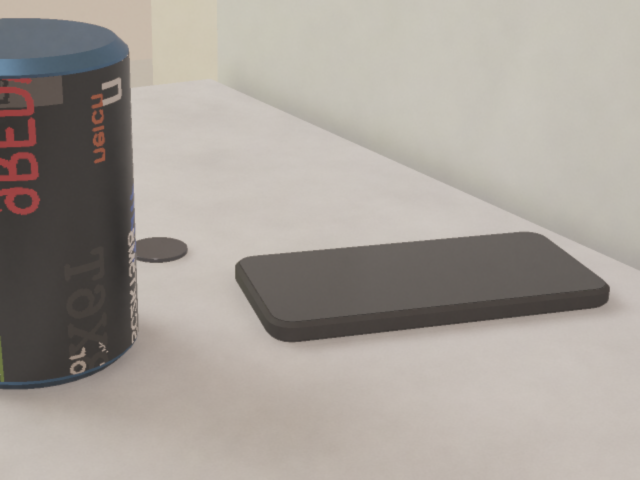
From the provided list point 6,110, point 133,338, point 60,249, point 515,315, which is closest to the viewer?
point 6,110

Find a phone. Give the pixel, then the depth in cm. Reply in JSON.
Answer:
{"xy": [414, 285], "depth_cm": 43.9}

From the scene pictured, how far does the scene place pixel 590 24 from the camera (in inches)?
19.52

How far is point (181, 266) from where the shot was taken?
1.546ft

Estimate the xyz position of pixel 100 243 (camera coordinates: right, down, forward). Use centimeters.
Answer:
(-7.1, 0.1, 36.3)

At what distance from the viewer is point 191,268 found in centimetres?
46.9

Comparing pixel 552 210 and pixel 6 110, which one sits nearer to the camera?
pixel 6 110

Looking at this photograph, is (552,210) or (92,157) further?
(552,210)

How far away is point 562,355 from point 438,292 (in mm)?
55

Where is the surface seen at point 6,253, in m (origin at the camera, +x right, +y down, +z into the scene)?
(-0.097, 0.004, 0.349)

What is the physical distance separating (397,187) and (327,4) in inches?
5.87

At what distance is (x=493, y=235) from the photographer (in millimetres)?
492

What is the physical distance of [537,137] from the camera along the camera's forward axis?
0.537m

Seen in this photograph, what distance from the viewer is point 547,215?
540 millimetres

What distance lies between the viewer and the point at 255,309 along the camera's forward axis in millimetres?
426

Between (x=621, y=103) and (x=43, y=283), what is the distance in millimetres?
266

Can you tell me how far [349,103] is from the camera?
2.184ft

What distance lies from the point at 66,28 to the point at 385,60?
28.1 cm
